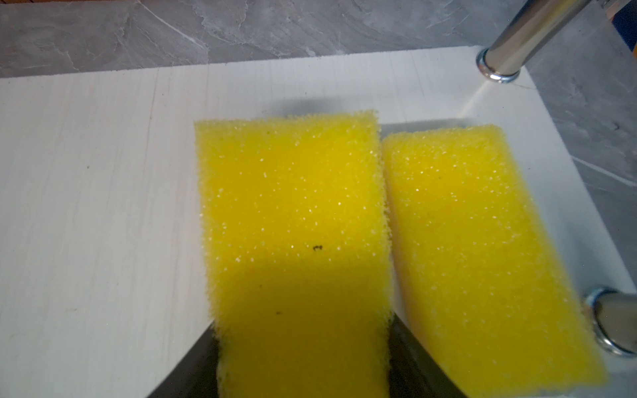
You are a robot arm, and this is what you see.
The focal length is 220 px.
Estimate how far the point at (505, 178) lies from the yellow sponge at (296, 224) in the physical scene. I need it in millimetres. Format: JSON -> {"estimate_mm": 113}
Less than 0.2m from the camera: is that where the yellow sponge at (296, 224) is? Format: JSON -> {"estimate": true}
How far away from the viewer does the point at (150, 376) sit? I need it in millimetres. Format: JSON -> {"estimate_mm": 104}
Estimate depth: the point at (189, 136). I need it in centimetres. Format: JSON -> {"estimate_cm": 14.3}
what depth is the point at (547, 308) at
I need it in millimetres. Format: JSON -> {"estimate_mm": 96}
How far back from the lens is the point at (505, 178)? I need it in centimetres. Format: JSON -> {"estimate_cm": 11.5}
